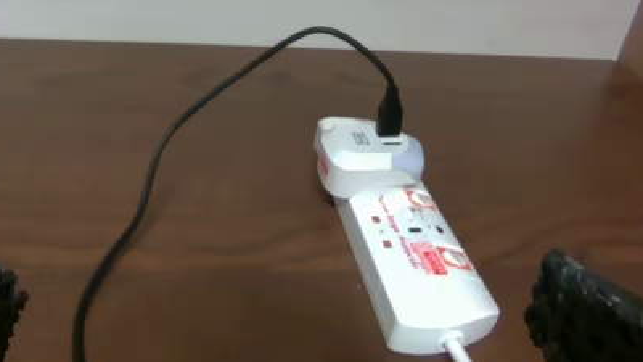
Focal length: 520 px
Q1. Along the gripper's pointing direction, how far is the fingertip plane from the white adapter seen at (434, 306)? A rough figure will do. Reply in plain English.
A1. That'd be 14 centimeters.

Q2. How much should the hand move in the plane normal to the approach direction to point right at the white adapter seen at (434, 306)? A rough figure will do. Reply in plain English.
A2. Shift 9 centimeters to the right and 13 centimeters down.

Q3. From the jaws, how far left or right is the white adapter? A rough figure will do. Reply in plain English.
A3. Just about 9 centimeters to the right.

